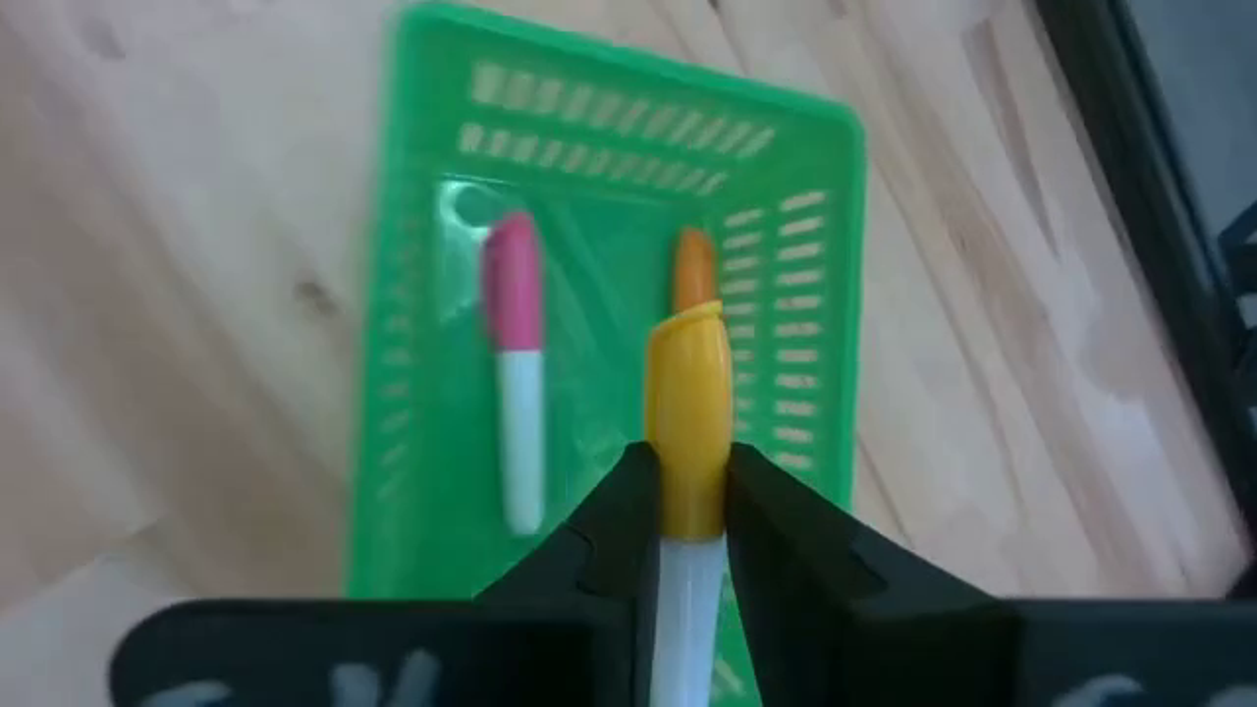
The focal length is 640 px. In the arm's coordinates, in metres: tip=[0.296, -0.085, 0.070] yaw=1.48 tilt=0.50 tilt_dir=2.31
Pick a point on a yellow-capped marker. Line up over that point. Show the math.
Yellow-capped marker: at (688, 423)
Going straight down, the gripper lands at: (567, 419)
Gap right in the picture ≈ -0.006 m, ignoring height (the point only appears right of the landing spot because of the viewpoint)
Gap up in the picture ≈ 0.008 m
Picture right, in the arm's axes = (cos(yaw), sin(yaw)) = (cos(1.48), sin(1.48)) = (0.091, 0.996)
Picture up, in the arm's axes = (-sin(yaw), cos(yaw)) = (-0.996, 0.091)
Move = gap right × picture right + gap up × picture up = -0.006 × (0.091, 0.996) + 0.008 × (-0.996, 0.091) = (-0.009, -0.005) m
New position = tip + move = (0.296, -0.085) + (-0.009, -0.005) = (0.287, -0.090) m
Length of the move = √((-0.009)² + (-0.005)²) = 0.010 m
Lined up already (within 0.02 m)? 0.010 < 0.02, so yes
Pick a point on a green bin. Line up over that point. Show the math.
Green bin: at (609, 295)
Going straight down, the gripper lands at: (567, 419)
Gap right in the picture ≈ 0.013 m
Gap up in the picture ≈ 0.036 m
Picture right, in the arm's axes = (cos(yaw), sin(yaw)) = (cos(1.48), sin(1.48)) = (0.091, 0.996)
Picture up, in the arm's axes = (-sin(yaw), cos(yaw)) = (-0.996, 0.091)
Move = gap right × picture right + gap up × picture up = 0.013 × (0.091, 0.996) + 0.036 × (-0.996, 0.091) = (-0.035, 0.016) m
New position = tip + move = (0.296, -0.085) + (-0.035, 0.016) = (0.261, -0.069) m
Length of the move = √((-0.035)² + 0.016²) = 0.038 m
Lined up already (within 0.02 m)? 0.038 ≥ 0.02, so no
